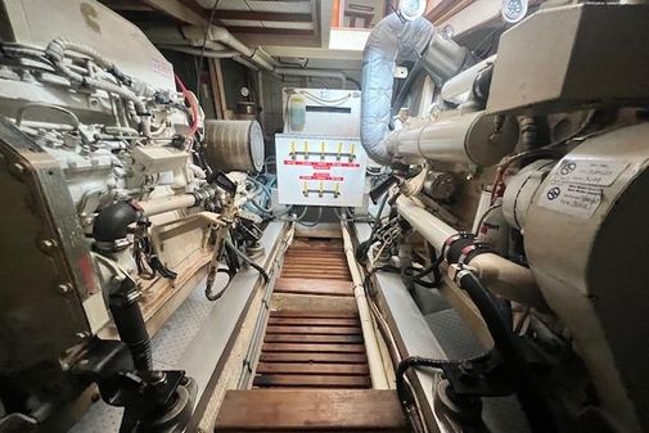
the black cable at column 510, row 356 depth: 71.3 centimeters
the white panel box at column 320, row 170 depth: 245.2 centimeters
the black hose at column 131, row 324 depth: 85.0 centimeters
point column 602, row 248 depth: 58.4 centimeters
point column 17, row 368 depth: 75.6 centimeters
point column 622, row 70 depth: 63.2 centimeters
